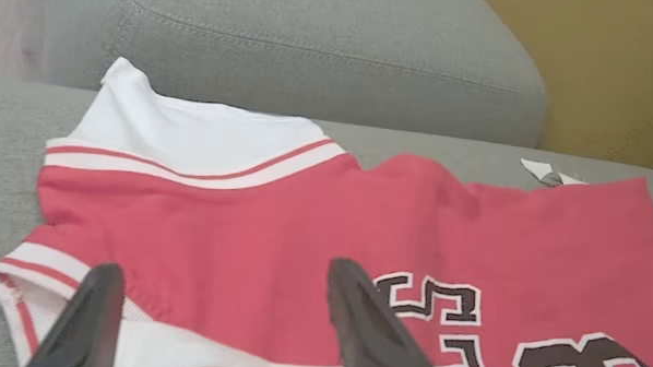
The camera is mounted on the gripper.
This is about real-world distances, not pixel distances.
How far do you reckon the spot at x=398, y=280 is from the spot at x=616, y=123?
approx. 57.3 centimetres
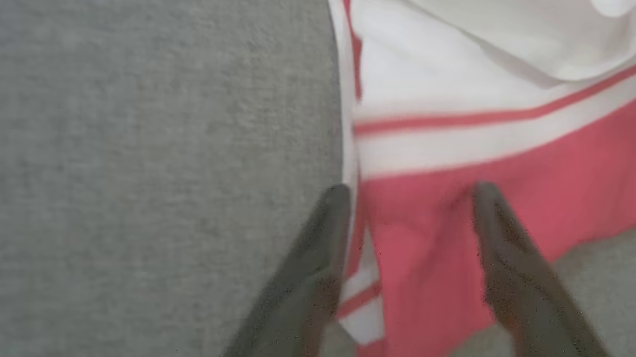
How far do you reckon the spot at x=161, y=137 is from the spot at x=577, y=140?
approx. 13.3 centimetres
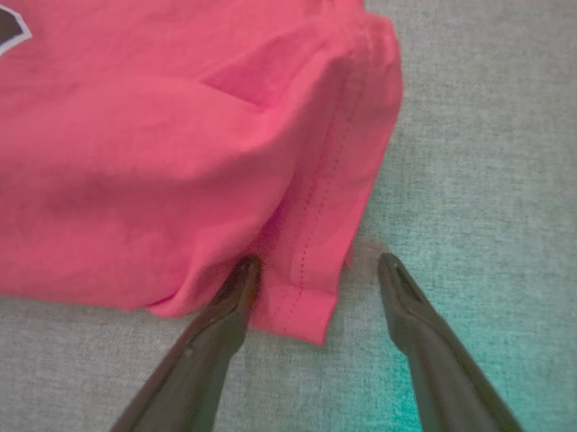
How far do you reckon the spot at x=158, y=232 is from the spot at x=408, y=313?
approx. 7.6 centimetres
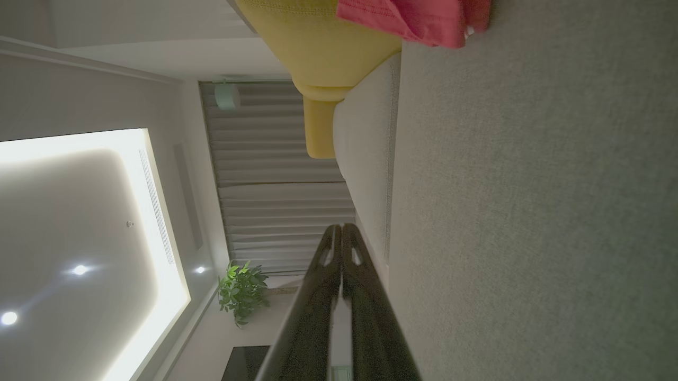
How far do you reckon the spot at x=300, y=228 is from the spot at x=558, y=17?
approx. 419.5 centimetres
